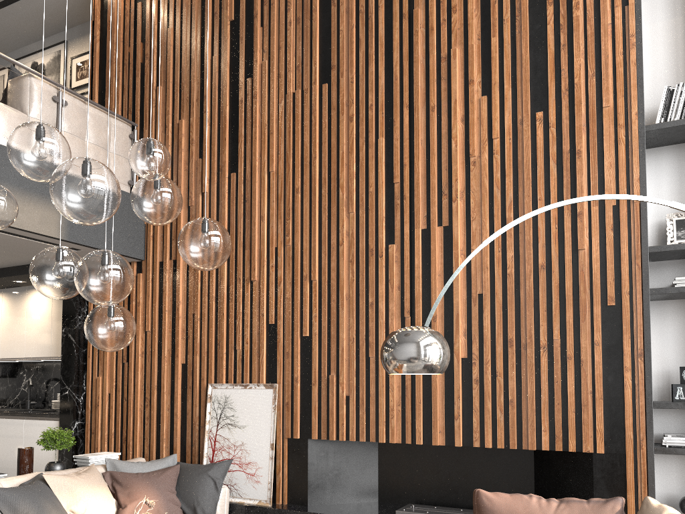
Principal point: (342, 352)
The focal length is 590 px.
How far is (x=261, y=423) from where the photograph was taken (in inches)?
193

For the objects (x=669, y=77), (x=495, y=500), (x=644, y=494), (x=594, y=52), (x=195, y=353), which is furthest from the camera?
(x=195, y=353)

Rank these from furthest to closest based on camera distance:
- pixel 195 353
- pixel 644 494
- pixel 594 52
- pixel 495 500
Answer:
pixel 195 353 → pixel 594 52 → pixel 644 494 → pixel 495 500

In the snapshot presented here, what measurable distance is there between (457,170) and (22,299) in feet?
16.6

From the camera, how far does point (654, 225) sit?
4.15 m

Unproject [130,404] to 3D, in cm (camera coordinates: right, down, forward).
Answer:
(-204, 50, 563)

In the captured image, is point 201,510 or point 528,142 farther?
point 201,510

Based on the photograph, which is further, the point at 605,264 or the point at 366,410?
the point at 366,410

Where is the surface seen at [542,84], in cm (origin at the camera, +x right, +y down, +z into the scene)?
(139, -186, 407)

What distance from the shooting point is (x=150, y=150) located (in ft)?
7.58

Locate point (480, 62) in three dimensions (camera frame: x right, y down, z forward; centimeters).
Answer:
(101, -211, 426)

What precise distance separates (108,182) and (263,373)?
3.02 m

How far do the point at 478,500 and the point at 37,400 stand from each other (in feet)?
19.3

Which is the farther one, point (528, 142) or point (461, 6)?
point (461, 6)

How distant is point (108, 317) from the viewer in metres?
2.77

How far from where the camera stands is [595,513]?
9.52 feet

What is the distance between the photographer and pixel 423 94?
4462 mm

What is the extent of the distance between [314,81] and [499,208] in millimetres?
1959

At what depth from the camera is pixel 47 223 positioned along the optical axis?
4.73m

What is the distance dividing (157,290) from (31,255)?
1.20 meters

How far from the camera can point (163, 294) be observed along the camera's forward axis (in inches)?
217

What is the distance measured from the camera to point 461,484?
15.2 feet

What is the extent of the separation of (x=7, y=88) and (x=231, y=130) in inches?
69.4
